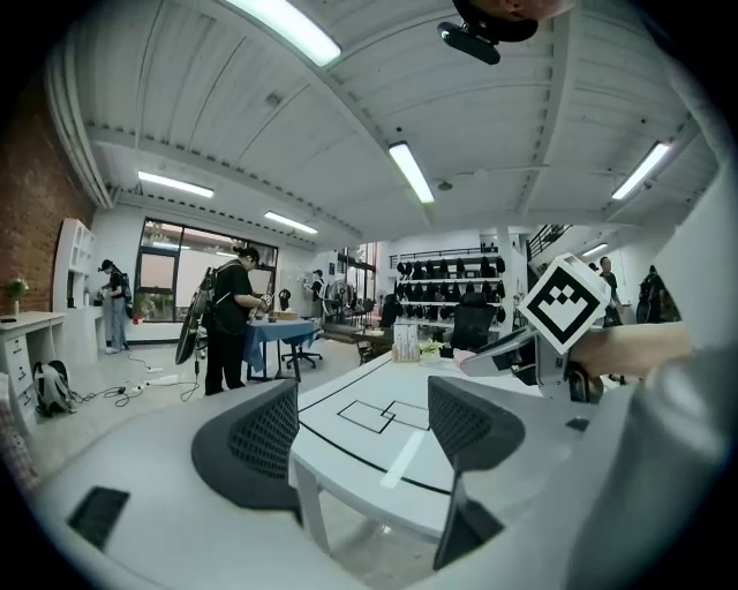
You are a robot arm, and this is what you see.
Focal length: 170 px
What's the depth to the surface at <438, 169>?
Around 208.1 centimeters
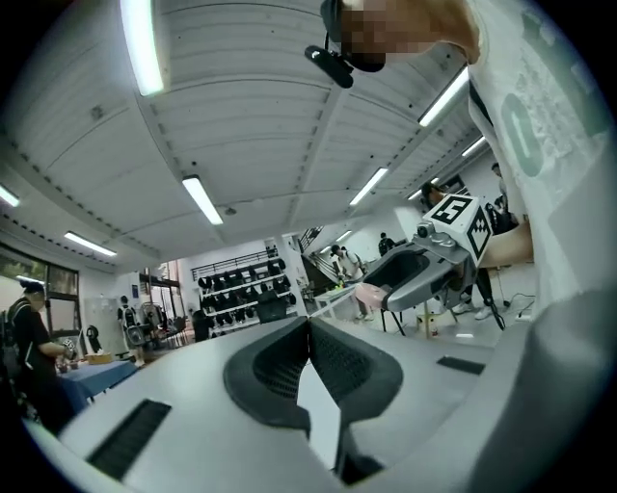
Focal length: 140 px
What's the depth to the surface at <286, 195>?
Around 278.6 centimeters
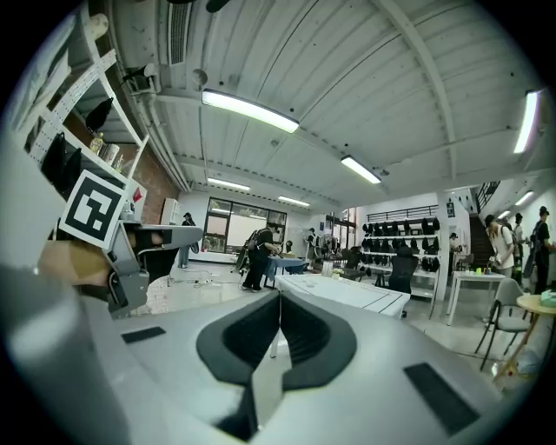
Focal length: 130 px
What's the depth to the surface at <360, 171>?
Around 217.2 centimeters
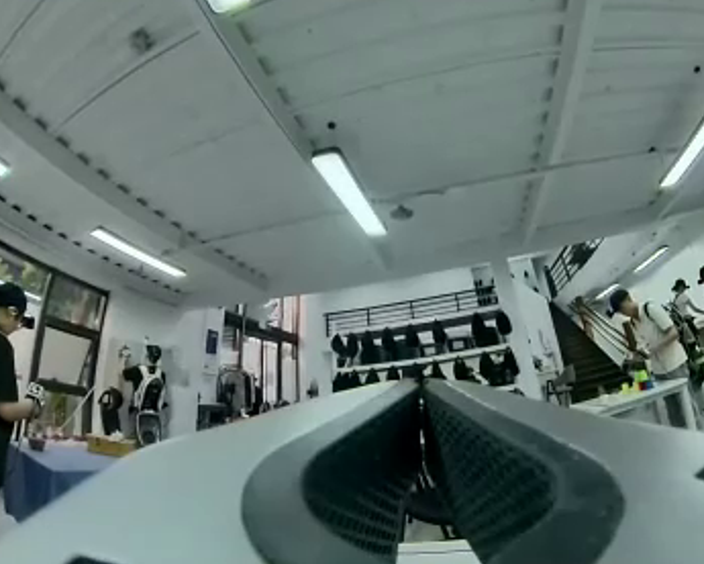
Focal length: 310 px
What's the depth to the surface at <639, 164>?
Around 224.5 centimeters
